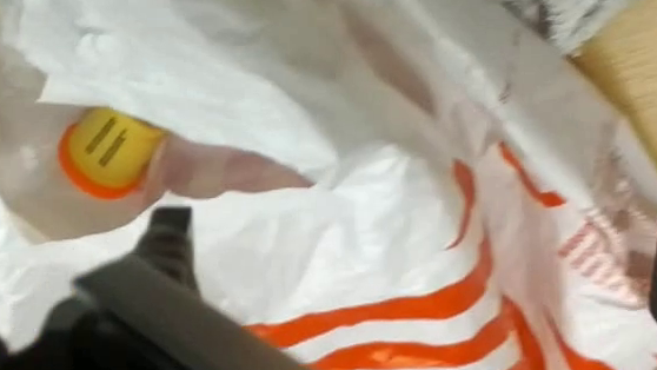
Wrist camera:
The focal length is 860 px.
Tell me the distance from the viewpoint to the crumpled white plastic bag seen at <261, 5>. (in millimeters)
298 mm

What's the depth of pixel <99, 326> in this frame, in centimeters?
11.0 cm

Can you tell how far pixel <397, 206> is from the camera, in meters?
0.332 m

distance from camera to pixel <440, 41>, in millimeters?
348 mm

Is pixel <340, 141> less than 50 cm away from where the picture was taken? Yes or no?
Yes

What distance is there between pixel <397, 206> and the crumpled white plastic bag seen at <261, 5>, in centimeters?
9.2 cm

